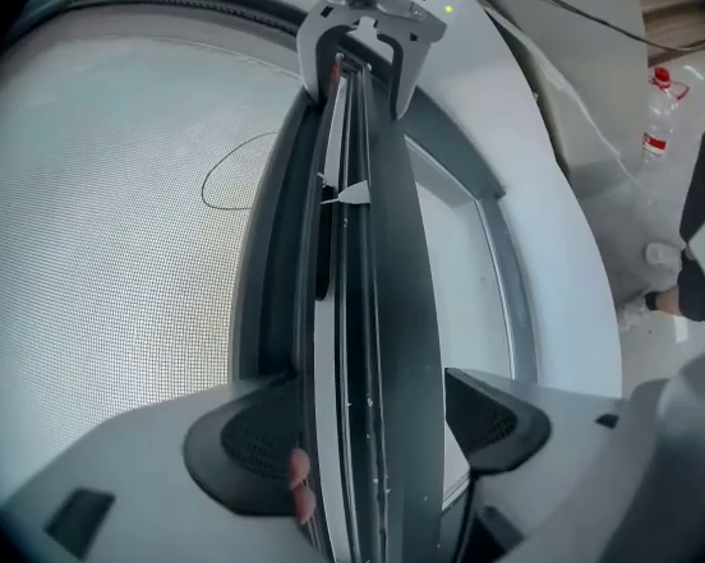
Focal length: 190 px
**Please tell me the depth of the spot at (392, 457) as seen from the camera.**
approx. 10.4 centimetres

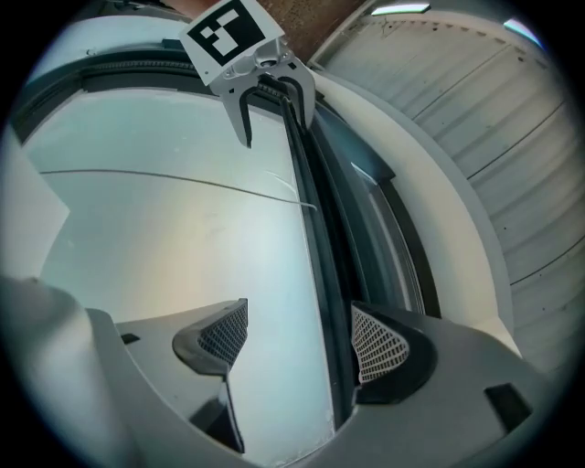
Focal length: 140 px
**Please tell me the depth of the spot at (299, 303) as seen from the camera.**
approx. 17.1 centimetres

